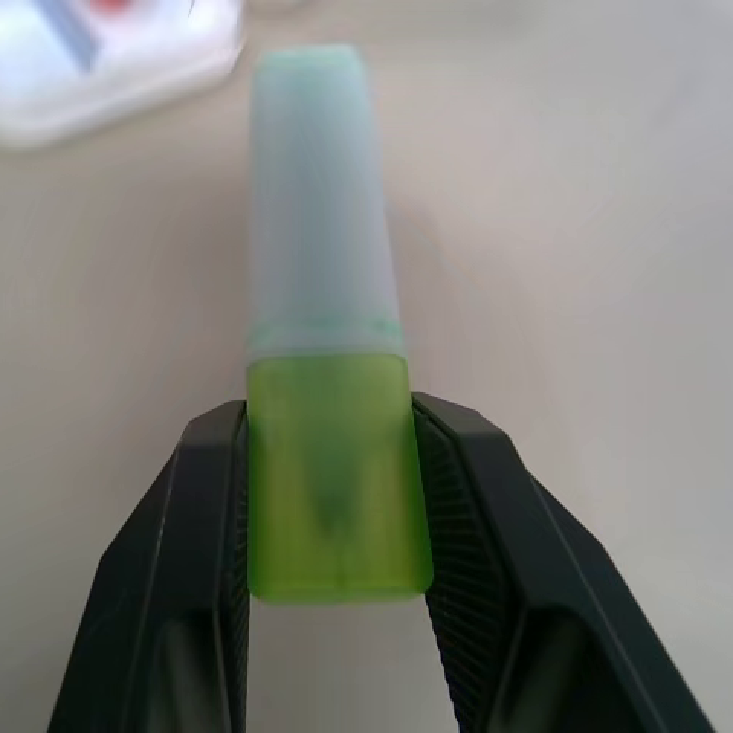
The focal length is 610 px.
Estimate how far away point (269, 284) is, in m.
0.096
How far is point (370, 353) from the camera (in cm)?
8.9
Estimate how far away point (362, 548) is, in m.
0.079
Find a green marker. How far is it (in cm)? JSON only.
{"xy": [338, 527], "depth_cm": 8.0}
